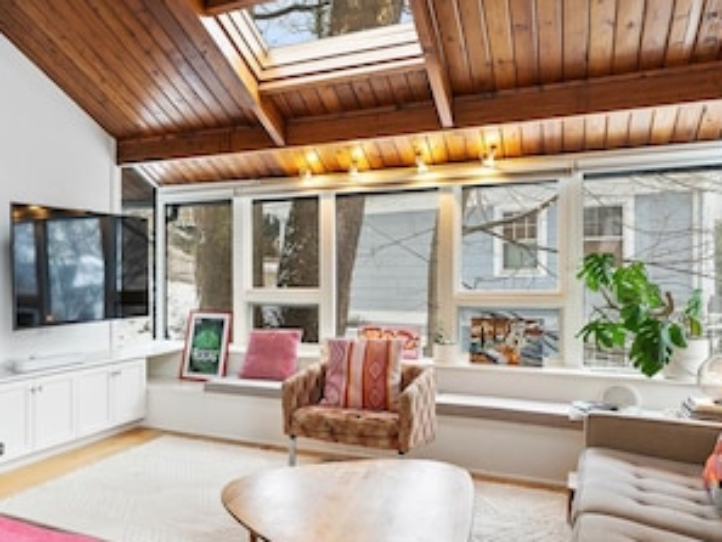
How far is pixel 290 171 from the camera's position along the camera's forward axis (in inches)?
222

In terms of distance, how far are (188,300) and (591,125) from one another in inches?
143

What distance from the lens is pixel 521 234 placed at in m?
5.22

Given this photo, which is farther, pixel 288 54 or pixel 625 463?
pixel 288 54

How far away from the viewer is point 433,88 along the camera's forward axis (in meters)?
4.21

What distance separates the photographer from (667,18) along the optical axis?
152 inches

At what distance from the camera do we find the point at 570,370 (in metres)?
4.96

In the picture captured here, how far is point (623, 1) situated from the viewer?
3.74 metres

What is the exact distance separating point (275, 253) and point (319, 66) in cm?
185

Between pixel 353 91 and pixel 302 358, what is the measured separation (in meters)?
2.22

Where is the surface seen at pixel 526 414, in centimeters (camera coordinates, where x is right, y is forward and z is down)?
(98, 444, 91)

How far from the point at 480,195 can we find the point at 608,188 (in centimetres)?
85

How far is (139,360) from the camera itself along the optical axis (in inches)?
204

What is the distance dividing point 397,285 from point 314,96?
168 cm

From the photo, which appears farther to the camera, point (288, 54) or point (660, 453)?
point (288, 54)

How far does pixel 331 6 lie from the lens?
407 cm

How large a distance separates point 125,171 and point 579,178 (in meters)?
3.69

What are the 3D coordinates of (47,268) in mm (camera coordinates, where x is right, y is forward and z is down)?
(-2184, 4178, -16)

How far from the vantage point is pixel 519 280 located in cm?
520

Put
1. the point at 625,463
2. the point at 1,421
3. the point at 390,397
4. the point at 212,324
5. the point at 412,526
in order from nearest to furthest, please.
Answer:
the point at 412,526 < the point at 625,463 < the point at 1,421 < the point at 390,397 < the point at 212,324

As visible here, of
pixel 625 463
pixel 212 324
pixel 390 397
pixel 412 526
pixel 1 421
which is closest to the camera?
pixel 412 526

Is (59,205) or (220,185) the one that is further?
(220,185)

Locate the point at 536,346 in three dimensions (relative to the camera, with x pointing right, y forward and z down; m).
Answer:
(1.19, 5.12, 0.55)
